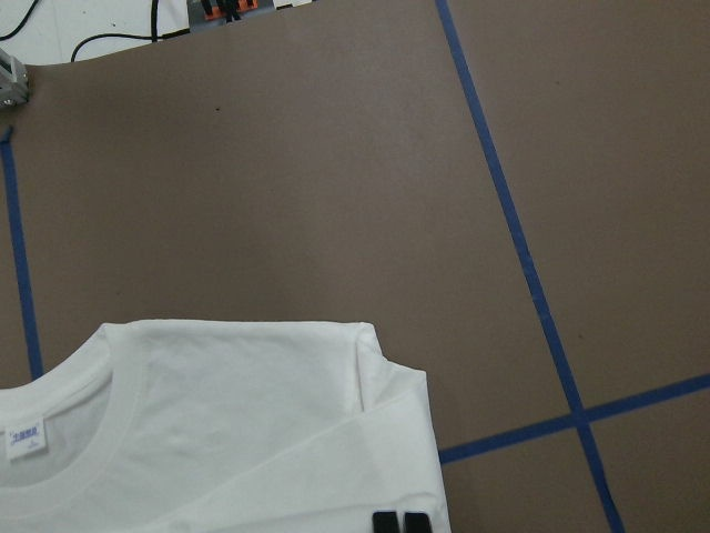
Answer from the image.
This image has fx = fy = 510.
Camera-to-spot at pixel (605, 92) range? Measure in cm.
Roughly 43.8 centimetres
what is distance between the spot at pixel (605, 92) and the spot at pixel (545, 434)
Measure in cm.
Roughly 28.9 centimetres
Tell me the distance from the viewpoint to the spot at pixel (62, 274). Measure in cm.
Roughly 41.8 centimetres
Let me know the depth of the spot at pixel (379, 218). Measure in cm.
Roughly 42.1 centimetres
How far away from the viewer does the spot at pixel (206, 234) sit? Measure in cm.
Roughly 42.2 centimetres
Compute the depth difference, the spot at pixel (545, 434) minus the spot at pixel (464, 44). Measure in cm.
Roughly -6.7 centimetres
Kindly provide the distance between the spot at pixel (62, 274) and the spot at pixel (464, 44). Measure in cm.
Roughly 39.2 centimetres
